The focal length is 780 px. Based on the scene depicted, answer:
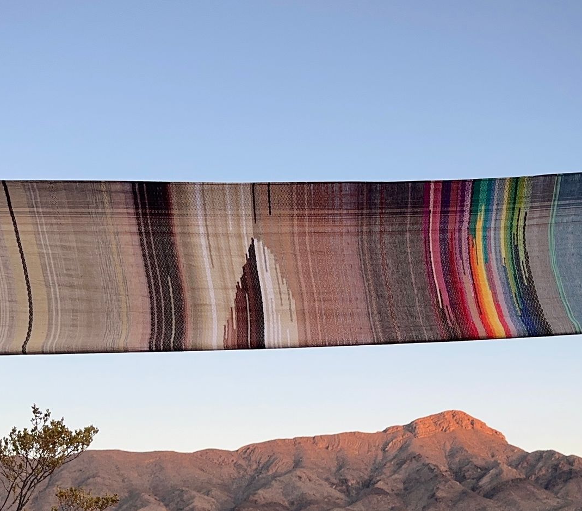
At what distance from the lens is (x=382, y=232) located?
1.84 metres

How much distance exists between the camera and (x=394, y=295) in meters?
1.80

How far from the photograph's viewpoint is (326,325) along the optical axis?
174 centimetres

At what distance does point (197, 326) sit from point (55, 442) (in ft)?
7.02

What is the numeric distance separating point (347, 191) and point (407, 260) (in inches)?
8.3

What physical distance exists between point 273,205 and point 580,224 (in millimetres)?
742

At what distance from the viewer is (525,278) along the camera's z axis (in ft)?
6.05

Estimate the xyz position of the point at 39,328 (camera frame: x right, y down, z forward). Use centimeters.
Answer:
(-53, 15, 161)

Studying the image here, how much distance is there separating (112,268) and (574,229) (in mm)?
1087

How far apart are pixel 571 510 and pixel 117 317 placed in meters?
75.5

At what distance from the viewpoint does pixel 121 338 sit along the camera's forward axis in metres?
1.63

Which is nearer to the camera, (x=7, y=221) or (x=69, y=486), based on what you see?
(x=7, y=221)

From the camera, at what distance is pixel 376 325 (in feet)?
5.78

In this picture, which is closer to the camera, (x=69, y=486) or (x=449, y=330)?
(x=449, y=330)

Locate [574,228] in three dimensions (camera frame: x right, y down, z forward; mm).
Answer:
(672, -60, 1906)

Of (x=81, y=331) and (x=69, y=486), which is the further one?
(x=69, y=486)

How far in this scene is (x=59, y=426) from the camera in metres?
3.46

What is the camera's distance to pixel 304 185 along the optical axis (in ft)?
5.82

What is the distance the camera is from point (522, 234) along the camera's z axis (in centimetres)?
189

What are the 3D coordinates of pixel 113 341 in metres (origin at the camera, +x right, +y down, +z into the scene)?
(-0.38, 0.18, 1.63)

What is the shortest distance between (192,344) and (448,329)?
58 centimetres
